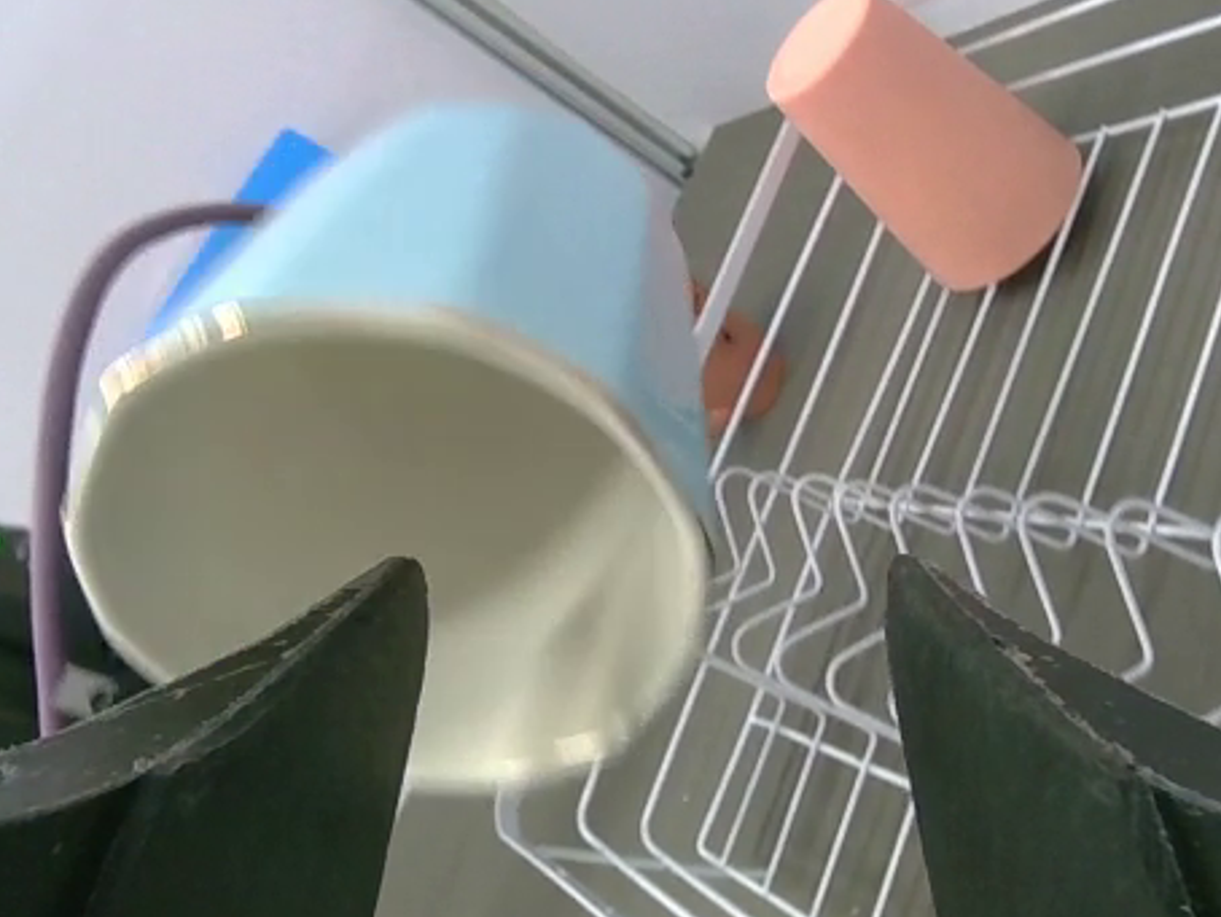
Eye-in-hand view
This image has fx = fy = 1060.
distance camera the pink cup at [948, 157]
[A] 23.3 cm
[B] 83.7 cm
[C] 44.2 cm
[C] 44.2 cm

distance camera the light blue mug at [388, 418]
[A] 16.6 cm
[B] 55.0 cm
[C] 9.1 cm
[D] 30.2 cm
[A] 16.6 cm

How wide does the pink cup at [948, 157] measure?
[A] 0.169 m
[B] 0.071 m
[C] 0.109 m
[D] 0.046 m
[B] 0.071 m

